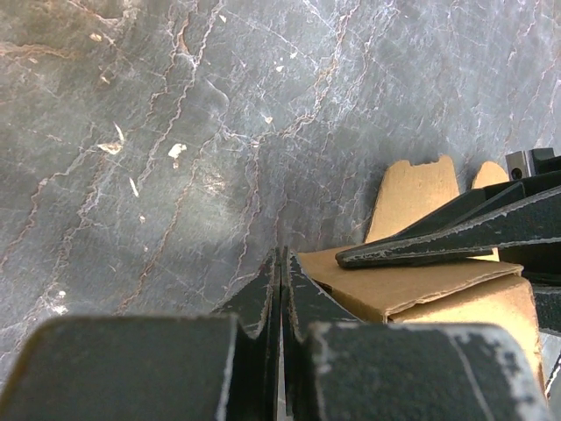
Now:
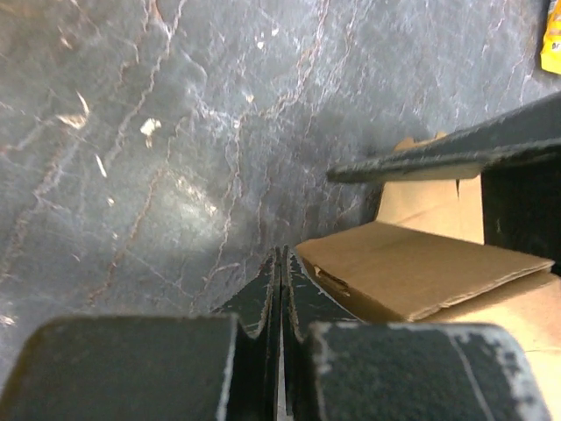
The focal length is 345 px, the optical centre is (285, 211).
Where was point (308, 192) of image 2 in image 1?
[323, 206]
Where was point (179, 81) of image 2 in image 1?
[203, 107]
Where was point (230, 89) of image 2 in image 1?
[250, 112]
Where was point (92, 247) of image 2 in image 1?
[126, 259]
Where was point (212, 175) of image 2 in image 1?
[233, 193]
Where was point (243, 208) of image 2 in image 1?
[261, 222]
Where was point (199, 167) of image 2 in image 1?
[221, 185]
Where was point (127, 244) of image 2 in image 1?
[156, 256]
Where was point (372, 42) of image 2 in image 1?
[390, 58]
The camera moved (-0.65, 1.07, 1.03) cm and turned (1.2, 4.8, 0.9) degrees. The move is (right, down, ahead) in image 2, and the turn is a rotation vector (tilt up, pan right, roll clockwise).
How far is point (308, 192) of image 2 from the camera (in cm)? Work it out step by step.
In image 1: (323, 206)
Lens distortion: small
Without the rotation = (323, 206) rotated by (-1.2, -4.8, -0.9) degrees = (294, 213)
Parallax in y = 213 - 192 = 21 px
Pixels from centre = 213 - 211 = 2 px
Depth = (focal length * move down - pixels from centre * move ahead) / parallax = (345 * 1.07 - 2 * 1.03) / 21 = (369.15 - 2.06) / 21 = 367.09 / 21 = 17.5 cm
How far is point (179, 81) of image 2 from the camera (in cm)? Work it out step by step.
In image 1: (203, 107)
Lens distortion: small
Without the rotation = (203, 107) rotated by (-1.2, -4.8, -0.9) degrees = (171, 114)
Parallax in y = 114 - 81 = 33 px
Pixels from centre = 114 - 211 = -97 px
Depth = (focal length * move down - pixels from centre * move ahead) / parallax = (345 * 1.07 - (-97) * 1.03) / 33 = (369.15 - (-99.91)) / 33 = 469.06 / 33 = 14.2 cm
